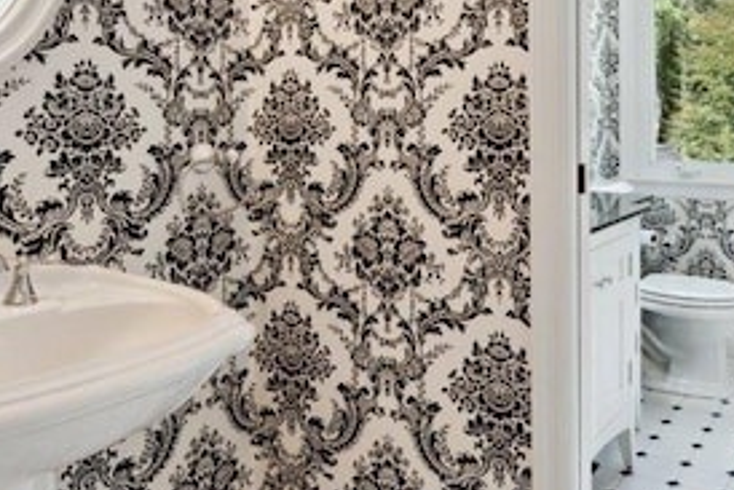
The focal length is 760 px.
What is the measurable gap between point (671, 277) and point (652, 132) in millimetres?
879

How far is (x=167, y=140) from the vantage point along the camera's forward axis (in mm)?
1822

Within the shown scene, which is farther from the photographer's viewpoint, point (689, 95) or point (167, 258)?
point (689, 95)

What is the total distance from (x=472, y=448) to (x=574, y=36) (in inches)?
35.2

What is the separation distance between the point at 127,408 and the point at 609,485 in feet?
6.26

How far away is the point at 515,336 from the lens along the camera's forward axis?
1.59m

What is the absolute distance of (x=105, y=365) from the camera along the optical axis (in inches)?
46.5

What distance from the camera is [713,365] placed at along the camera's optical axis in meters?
3.26

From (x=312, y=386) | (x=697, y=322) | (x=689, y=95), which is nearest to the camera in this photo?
(x=312, y=386)

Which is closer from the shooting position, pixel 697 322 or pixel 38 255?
pixel 38 255

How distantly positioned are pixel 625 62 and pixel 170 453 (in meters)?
3.15

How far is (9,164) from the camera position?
1.59m

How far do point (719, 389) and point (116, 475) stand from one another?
2517 millimetres

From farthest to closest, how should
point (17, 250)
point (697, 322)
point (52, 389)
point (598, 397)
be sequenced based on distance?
point (697, 322)
point (598, 397)
point (17, 250)
point (52, 389)

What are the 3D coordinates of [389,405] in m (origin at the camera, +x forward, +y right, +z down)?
(1.82, 0.07, 0.35)

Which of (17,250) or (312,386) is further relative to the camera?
(312,386)

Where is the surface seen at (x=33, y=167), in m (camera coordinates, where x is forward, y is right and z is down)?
(1.62, -0.63, -0.17)

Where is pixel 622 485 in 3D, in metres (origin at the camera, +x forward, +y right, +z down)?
(2.60, 0.87, 0.80)

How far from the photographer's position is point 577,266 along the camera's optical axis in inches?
59.4

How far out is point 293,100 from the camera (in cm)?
186

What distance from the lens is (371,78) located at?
1.72 metres

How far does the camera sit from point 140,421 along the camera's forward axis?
1.26 meters

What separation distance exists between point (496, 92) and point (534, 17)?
0.17 metres
